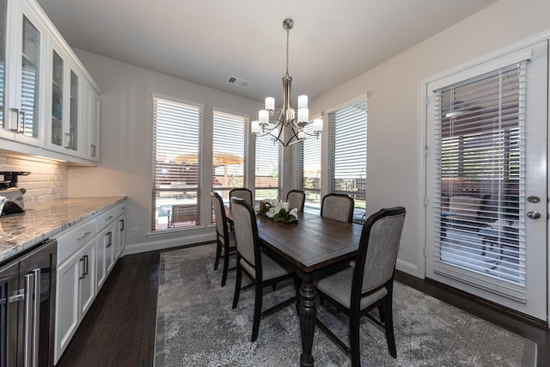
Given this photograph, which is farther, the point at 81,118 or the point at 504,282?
the point at 81,118

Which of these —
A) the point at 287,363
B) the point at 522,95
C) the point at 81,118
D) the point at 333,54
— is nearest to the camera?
the point at 287,363

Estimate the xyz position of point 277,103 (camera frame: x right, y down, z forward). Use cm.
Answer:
(5, -178, 432)

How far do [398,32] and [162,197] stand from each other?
4.10 meters

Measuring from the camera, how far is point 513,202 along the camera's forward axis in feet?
5.98

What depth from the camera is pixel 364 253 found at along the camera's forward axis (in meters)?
1.10

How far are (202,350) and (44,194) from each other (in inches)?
97.7

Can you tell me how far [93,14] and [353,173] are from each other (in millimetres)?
3933

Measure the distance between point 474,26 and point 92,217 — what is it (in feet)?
13.8

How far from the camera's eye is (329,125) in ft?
12.4

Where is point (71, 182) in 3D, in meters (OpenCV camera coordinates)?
(-2.86, -0.01, 2.74)

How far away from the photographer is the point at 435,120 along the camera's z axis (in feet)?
7.74

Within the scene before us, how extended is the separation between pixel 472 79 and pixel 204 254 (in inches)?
160

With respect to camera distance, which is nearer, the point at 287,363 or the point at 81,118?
the point at 287,363

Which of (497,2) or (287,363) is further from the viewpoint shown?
(497,2)

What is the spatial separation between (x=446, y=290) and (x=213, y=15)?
3979 mm

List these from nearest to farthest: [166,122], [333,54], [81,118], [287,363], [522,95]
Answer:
[287,363], [522,95], [81,118], [333,54], [166,122]

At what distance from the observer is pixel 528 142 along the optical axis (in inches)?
69.0

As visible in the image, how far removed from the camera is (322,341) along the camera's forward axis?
1489mm

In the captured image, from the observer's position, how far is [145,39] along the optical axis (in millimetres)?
2482

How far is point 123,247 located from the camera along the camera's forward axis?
2941 mm

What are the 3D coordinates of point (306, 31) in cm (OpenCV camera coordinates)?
(37, -178, 228)

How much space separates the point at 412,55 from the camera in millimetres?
2539
